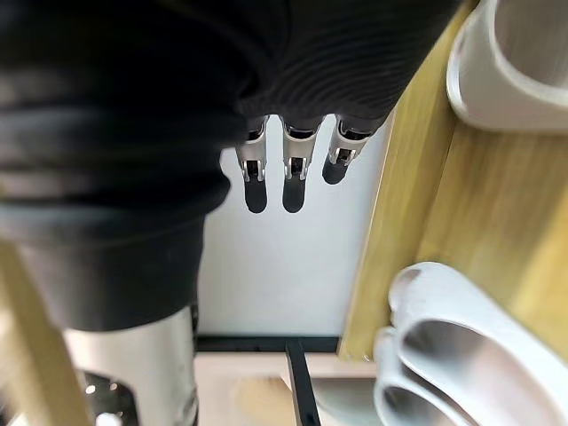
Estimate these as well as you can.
Question: Depth of point x=186, y=362 from the viewer?
a: 7cm
b: 5cm
Answer: a

Question: Depth of point x=544, y=176 from the viewer?
a: 12cm
b: 21cm
Answer: b

Question: Depth of point x=418, y=146 from the viewer?
a: 17cm
b: 9cm
c: 5cm
d: 32cm
Answer: d

Question: Depth of point x=418, y=97 from the viewer?
a: 66cm
b: 30cm
Answer: b

Question: Depth of point x=182, y=374 from the viewer?
a: 5cm
b: 3cm
c: 9cm
d: 7cm
Answer: d

Question: Depth of point x=393, y=185 from the viewer?
a: 66cm
b: 246cm
c: 34cm
d: 128cm
Answer: c

